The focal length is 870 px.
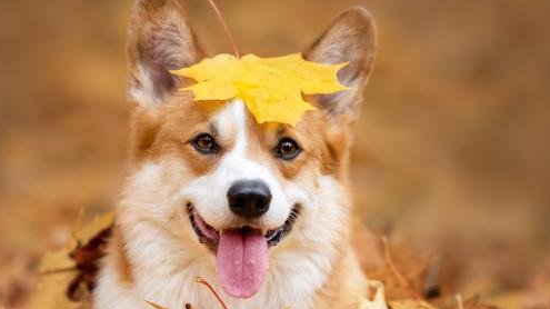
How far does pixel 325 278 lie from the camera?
118 inches

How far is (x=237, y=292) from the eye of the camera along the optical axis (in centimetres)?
275

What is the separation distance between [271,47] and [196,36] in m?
3.93

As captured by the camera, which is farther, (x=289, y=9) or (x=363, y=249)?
(x=289, y=9)

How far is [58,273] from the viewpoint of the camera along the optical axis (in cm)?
334

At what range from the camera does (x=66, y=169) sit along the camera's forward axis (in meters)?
7.29

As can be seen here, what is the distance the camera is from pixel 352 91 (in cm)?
335

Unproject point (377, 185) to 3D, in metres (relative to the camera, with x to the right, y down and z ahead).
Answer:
(0.83, 0.25, 7.09)

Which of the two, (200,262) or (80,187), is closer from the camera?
(200,262)

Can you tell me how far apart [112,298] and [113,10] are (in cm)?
475

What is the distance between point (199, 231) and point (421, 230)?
165 inches

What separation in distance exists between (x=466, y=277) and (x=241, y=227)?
2.92 meters

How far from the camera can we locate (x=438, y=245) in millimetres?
6188

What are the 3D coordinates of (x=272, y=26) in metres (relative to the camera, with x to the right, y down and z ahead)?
(-0.02, -1.07, 7.20)

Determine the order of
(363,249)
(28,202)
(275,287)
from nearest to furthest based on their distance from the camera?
1. (275,287)
2. (363,249)
3. (28,202)

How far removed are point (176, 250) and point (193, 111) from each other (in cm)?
49

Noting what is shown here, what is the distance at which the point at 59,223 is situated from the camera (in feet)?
21.3

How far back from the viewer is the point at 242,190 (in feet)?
8.71

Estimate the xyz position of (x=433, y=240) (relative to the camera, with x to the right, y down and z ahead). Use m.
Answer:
(1.20, 0.65, 6.55)

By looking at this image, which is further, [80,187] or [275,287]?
[80,187]

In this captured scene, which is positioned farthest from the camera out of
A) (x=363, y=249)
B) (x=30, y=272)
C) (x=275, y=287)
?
(x=30, y=272)

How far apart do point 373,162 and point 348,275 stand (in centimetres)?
405

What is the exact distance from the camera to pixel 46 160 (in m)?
7.30
